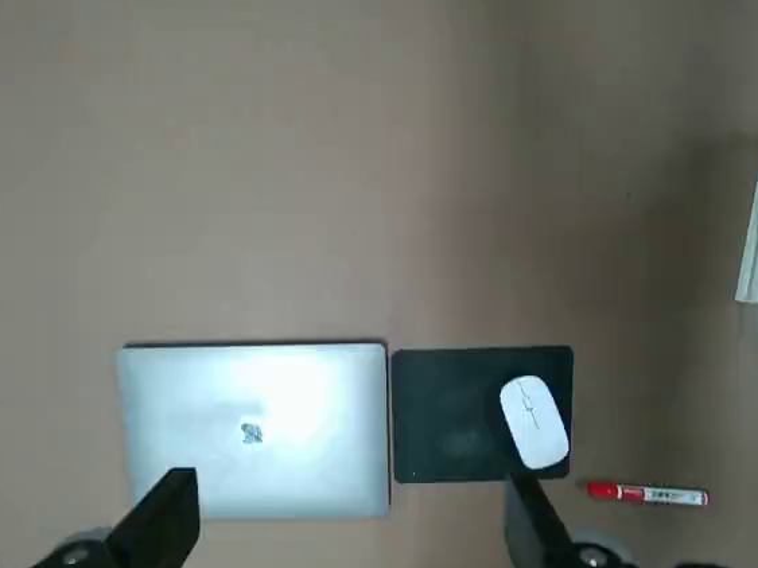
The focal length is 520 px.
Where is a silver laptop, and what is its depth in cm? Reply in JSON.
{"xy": [280, 424], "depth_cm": 60.1}
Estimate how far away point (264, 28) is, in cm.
53.9
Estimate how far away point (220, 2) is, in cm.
53.5
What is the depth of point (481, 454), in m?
0.61
